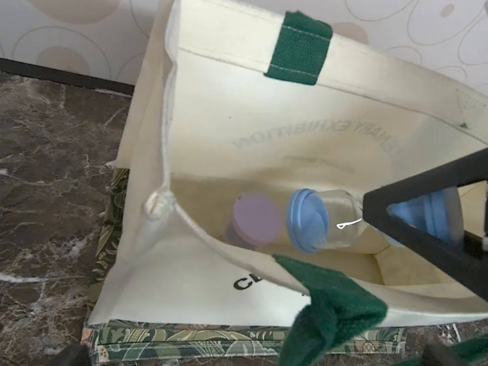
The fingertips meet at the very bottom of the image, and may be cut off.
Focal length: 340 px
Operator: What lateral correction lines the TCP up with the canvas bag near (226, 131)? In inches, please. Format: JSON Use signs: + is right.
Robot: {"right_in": -0.8}
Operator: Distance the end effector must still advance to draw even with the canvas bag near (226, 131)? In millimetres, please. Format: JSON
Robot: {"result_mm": 170}
